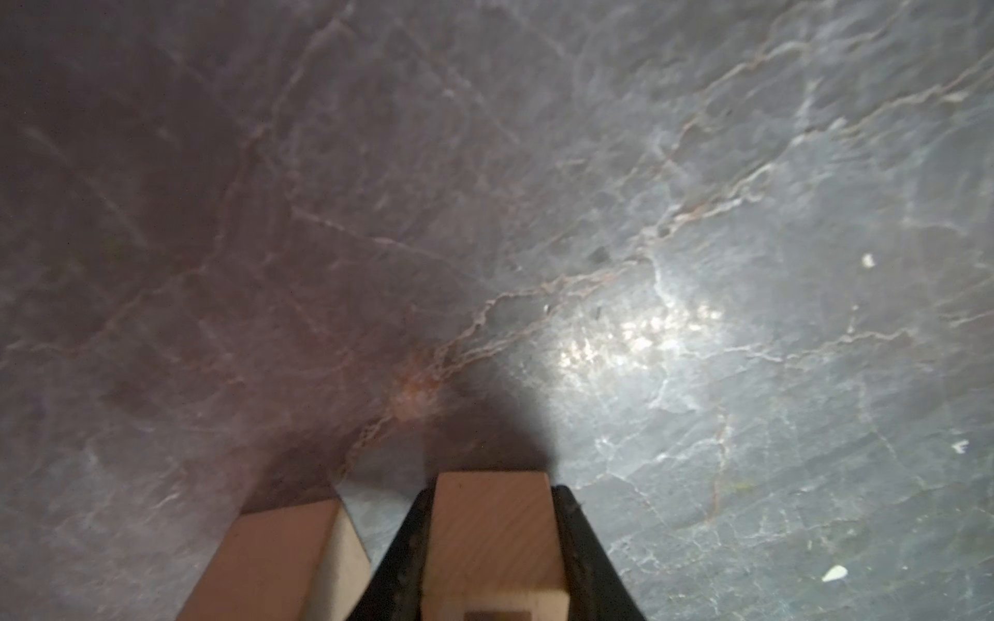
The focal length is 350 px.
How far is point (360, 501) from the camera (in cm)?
9.8
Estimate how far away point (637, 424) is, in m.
0.09
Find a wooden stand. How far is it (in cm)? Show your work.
Pixel: (495, 572)
Endpoints: (428, 546), (559, 546)
Size in pixels = 559 - 428 = 131 px
Real size ≈ 2.9 cm
Distance from the camera = focal length · real size / size in pixels = 350 · 2.9 / 131 = 7.7 cm
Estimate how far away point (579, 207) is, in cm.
7.0
